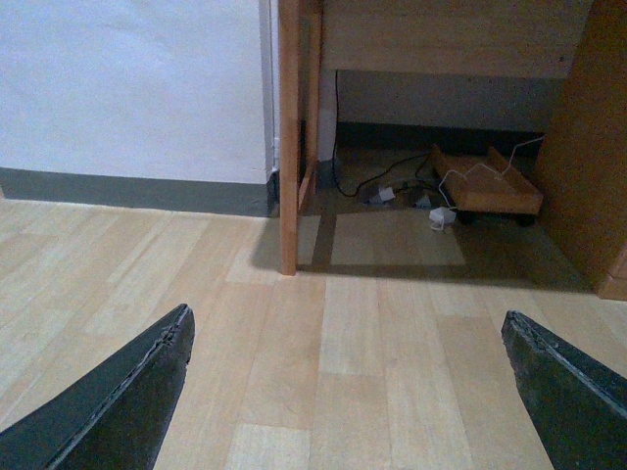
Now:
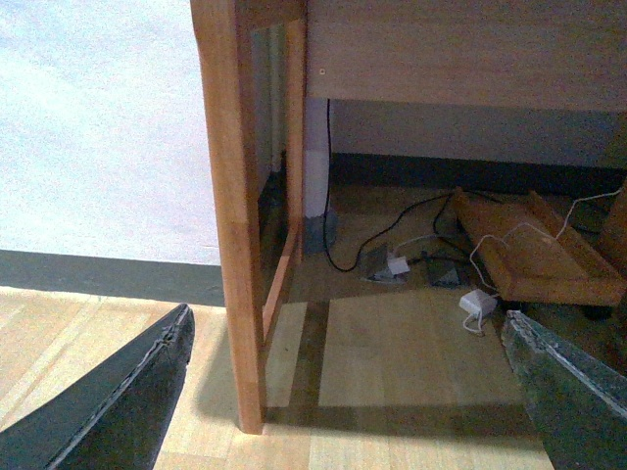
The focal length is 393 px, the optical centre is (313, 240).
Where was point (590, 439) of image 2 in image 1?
on the gripper
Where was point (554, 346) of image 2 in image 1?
on the gripper
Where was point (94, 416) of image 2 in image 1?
on the gripper
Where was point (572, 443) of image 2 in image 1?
on the gripper
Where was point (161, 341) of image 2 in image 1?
on the gripper
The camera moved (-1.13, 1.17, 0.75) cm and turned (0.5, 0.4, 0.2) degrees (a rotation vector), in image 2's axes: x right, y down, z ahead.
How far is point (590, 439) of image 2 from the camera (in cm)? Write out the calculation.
In image 1: it moves with the camera, so can't triangulate
Estimated depth ≈ 7.5 cm
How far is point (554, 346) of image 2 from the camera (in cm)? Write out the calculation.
In image 1: it moves with the camera, so can't triangulate
Estimated depth ≈ 8.4 cm
